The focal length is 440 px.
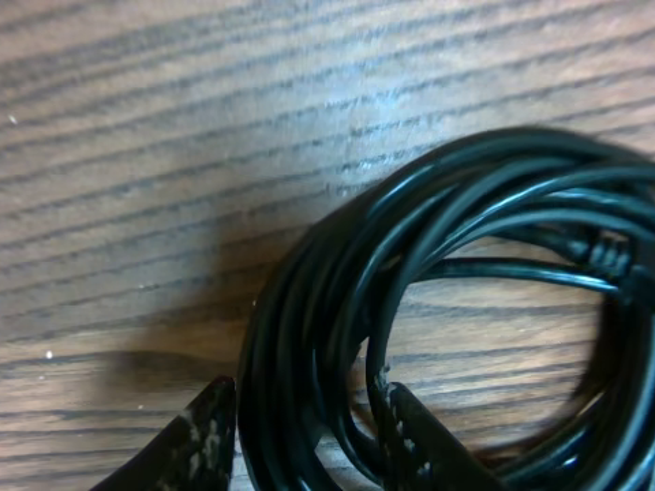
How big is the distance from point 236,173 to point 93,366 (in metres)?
0.061

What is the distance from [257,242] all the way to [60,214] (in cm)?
4.9

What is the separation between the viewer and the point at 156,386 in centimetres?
11.2

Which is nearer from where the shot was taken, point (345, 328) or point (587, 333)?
point (345, 328)

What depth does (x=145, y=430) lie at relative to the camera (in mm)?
113

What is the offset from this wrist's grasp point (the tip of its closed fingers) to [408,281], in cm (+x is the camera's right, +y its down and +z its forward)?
(2.2, -2.6, 0.4)

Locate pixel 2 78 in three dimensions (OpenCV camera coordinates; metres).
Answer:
(-0.080, -0.041, 0.105)

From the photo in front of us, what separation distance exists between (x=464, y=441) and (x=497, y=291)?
41 mm

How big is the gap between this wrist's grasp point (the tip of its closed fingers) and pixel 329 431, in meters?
0.021

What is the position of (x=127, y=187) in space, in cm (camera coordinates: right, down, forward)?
(-5.0, -1.5, 10.9)

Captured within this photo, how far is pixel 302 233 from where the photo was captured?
11.3 centimetres

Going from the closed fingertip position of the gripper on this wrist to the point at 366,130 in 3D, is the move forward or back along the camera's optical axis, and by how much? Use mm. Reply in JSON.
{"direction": "forward", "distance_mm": 18}

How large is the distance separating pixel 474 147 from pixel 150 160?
7.8cm

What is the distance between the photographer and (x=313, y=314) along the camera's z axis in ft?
0.328

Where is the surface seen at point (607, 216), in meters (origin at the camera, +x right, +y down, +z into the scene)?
(0.065, -0.007, 0.104)

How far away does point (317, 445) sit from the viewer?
114 millimetres

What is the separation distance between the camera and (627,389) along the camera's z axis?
0.109 m

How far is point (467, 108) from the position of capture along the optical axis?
0.375 ft

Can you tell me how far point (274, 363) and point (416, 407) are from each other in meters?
0.036

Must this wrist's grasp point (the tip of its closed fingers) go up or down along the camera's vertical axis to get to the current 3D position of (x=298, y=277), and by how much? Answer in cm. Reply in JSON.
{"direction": "up", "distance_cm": 2.6}

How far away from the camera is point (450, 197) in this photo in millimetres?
98

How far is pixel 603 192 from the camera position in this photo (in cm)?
10.2

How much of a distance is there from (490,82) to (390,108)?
0.088 feet
